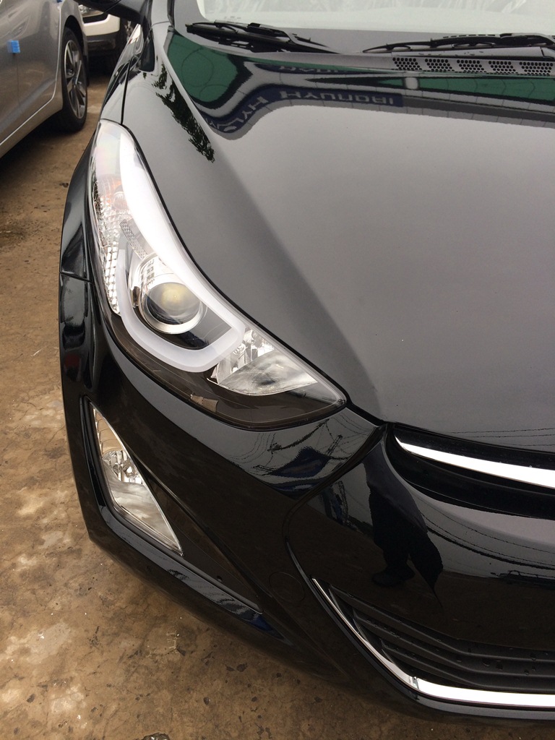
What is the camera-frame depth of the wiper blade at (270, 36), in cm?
159.0
